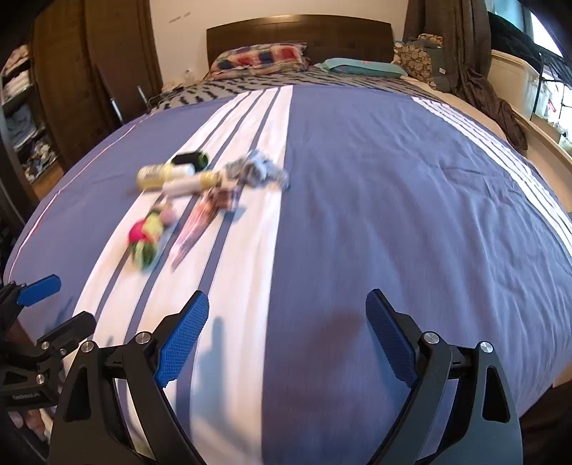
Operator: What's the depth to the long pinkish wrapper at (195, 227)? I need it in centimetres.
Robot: 19.4cm
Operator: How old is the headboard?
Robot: I can't tell the headboard's age from a photo.
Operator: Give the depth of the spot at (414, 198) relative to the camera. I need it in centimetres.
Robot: 19.0cm
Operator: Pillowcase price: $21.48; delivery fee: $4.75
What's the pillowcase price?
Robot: The pillowcase price is $21.48.
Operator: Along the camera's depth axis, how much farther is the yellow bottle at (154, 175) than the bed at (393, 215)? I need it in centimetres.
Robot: 6.4cm
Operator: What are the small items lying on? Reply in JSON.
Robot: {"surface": "bed with a blue and white striped cover"}
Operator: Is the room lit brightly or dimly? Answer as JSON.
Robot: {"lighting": "bright"}
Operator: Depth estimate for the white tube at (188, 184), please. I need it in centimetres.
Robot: 23.0cm
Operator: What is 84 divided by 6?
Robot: It's 14.
